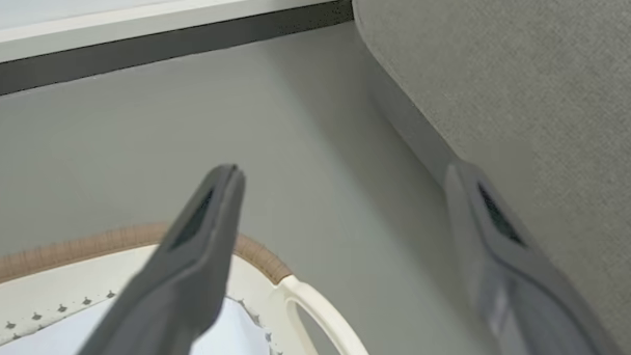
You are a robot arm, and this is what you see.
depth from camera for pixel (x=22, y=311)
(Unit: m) 0.276 m
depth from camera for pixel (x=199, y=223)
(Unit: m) 0.091 m
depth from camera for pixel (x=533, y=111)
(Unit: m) 0.348 m
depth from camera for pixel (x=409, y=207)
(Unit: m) 0.523 m
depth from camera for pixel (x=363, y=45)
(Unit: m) 0.483 m
